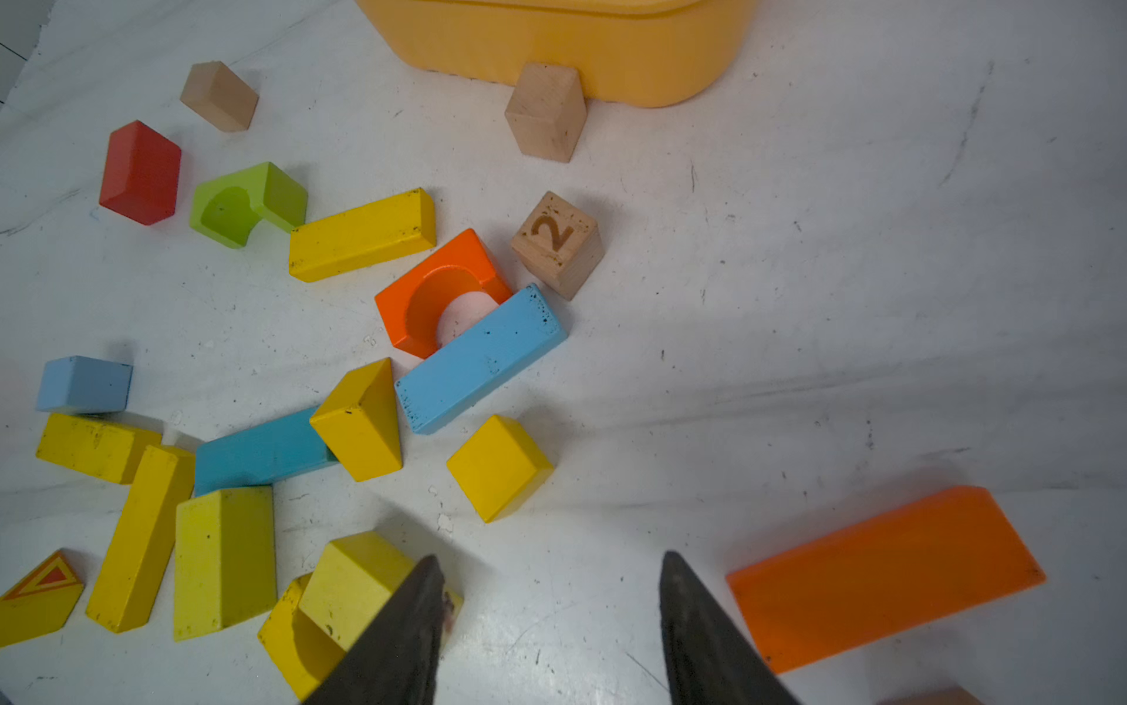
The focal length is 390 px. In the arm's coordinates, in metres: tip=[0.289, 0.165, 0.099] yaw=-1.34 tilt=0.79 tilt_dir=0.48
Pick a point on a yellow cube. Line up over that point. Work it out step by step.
Yellow cube: pixel (499, 468)
Spot straight below the gripper: (595, 534)
Gap right in the image ≈ -0.034 m
Gap up in the image ≈ 0.024 m
Image right, in the arm's axes = (cos(yaw), sin(yaw)) = (cos(-1.34), sin(-1.34)) = (0.229, -0.973)
Image up, in the arm's axes = (-sin(yaw), cos(yaw)) = (0.973, 0.229)
Move = gap right · image right + gap up · image up = -0.034 · (0.229, -0.973) + 0.024 · (0.973, 0.229) = (0.016, 0.039) m
Goal = tip + move = (0.289, 0.165) + (0.016, 0.039) = (0.305, 0.204) m
Length of the move = √(0.016² + 0.039²) = 0.042 m
Already lined up (within 0.02 m)? 0.042 ≥ 0.02, so no
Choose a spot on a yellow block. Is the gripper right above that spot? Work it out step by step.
Yellow block: pixel (381, 231)
Spot straight below the gripper: (595, 534)
Gap right in the image ≈ -0.115 m
Gap up in the image ≈ 0.146 m
Image right, in the arm's axes = (cos(yaw), sin(yaw)) = (cos(-1.34), sin(-1.34)) = (0.229, -0.973)
Image up, in the arm's axes = (-sin(yaw), cos(yaw)) = (0.973, 0.229)
Move = gap right · image right + gap up · image up = -0.115 · (0.229, -0.973) + 0.146 · (0.973, 0.229) = (0.116, 0.145) m
Goal = tip + move = (0.289, 0.165) + (0.116, 0.145) = (0.405, 0.310) m
Length of the move = √(0.116² + 0.145²) = 0.186 m
Lined up (within 0.02 m)? 0.186 ≥ 0.02, so no
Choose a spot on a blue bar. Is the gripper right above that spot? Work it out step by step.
Blue bar: pixel (479, 361)
Spot straight below the gripper: (595, 534)
Gap right in the image ≈ -0.052 m
Gap up in the image ≈ 0.072 m
Image right, in the arm's axes = (cos(yaw), sin(yaw)) = (cos(-1.34), sin(-1.34)) = (0.229, -0.973)
Image up, in the arm's axes = (-sin(yaw), cos(yaw)) = (0.973, 0.229)
Move = gap right · image right + gap up · image up = -0.052 · (0.229, -0.973) + 0.072 · (0.973, 0.229) = (0.058, 0.067) m
Goal = tip + move = (0.289, 0.165) + (0.058, 0.067) = (0.347, 0.232) m
Length of the move = √(0.058² + 0.067²) = 0.089 m
Lined up (within 0.02 m)? 0.089 ≥ 0.02, so no
